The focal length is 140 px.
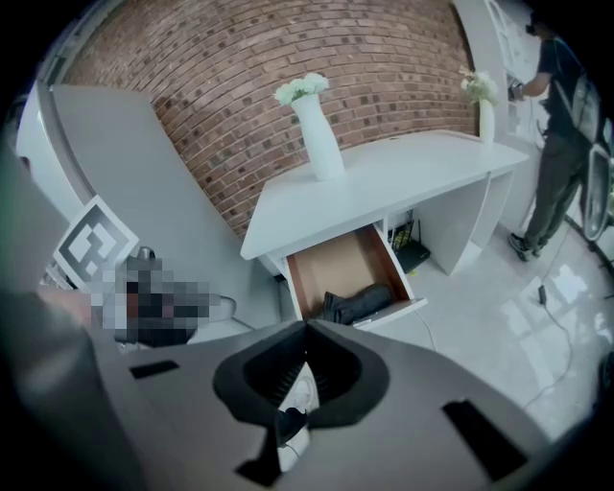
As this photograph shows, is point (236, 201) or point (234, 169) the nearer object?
point (234, 169)

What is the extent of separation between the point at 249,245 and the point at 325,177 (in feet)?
0.954

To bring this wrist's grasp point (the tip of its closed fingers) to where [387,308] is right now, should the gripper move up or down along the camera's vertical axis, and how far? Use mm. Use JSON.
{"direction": "down", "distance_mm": 106}

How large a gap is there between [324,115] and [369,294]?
0.816m

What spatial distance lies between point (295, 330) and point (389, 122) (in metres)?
1.045

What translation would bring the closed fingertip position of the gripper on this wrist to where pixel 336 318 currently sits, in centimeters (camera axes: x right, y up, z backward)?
(7.2, -10.9, -20.7)

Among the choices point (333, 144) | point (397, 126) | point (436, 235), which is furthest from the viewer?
point (436, 235)

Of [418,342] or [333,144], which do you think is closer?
[333,144]

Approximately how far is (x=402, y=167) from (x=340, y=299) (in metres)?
0.399

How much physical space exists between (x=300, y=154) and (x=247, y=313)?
846mm

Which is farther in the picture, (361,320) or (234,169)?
(234,169)

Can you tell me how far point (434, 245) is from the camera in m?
0.787

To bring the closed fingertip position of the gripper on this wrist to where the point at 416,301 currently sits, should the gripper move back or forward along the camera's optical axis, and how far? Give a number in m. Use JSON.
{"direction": "forward", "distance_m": 0.154}

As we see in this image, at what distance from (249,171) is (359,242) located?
2.142ft

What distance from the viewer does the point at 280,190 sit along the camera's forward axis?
0.508 metres

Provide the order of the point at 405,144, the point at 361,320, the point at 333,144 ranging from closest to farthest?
1. the point at 361,320
2. the point at 333,144
3. the point at 405,144

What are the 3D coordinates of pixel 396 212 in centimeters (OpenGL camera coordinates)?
(59.5, 24.4, -87.3)

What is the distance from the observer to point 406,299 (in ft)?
1.080

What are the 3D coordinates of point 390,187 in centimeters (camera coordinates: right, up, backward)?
(17.9, 13.3, -27.6)

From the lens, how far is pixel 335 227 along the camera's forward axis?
328 millimetres

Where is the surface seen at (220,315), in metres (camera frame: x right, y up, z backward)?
(-0.099, -0.076, -0.140)

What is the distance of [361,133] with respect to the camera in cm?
64.5

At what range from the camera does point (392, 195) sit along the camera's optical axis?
25.7 centimetres

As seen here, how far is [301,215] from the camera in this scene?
316 mm

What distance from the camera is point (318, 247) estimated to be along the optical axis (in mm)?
524

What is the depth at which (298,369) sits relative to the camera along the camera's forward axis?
0.295ft

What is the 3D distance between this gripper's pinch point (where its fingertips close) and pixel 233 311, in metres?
0.101
